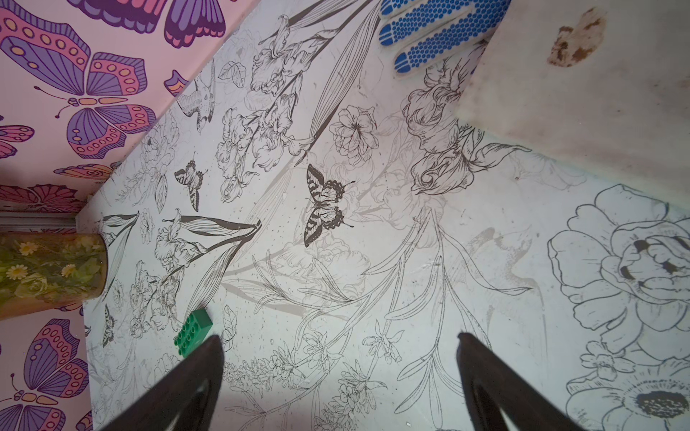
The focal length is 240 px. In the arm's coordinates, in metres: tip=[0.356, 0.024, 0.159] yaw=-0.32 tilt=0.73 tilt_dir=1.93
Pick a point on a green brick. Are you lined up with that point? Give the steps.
Green brick: at (190, 337)
Spot straight below the gripper: (420, 282)
Error right in the picture ~ -0.321 m
Error up in the picture ~ -0.100 m
Picture right, in the arm's axes = (cos(yaw), sin(yaw)) = (cos(-0.32), sin(-0.32)) = (0.949, -0.315)
Picture up, in the arm's axes = (-sin(yaw), cos(yaw)) = (0.315, 0.949)
Move = error right * picture right + error up * picture up = -0.321 * (0.949, -0.315) + (-0.100) * (0.315, 0.949) = (-0.336, 0.006) m
Goal = tip + move = (0.356, 0.024) + (-0.336, 0.006) = (0.020, 0.030) m
Distance to move = sqrt((-0.336)**2 + 0.006**2) = 0.336 m
Lined up (within 0.02 m)? 0.336 >= 0.02, so no
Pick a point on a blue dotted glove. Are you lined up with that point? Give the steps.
Blue dotted glove: at (439, 27)
Spot straight below the gripper: (420, 282)
Error right in the picture ~ 0.025 m
Error up in the picture ~ 0.217 m
Picture right, in the arm's axes = (cos(yaw), sin(yaw)) = (cos(-0.32), sin(-0.32)) = (0.949, -0.315)
Picture up, in the arm's axes = (-sin(yaw), cos(yaw)) = (0.315, 0.949)
Move = error right * picture right + error up * picture up = 0.025 * (0.949, -0.315) + 0.217 * (0.315, 0.949) = (0.092, 0.198) m
Goal = tip + move = (0.356, 0.024) + (0.092, 0.198) = (0.448, 0.222) m
Distance to move = sqrt(0.092**2 + 0.198**2) = 0.218 m
Lined up (within 0.02 m)? 0.218 >= 0.02, so no
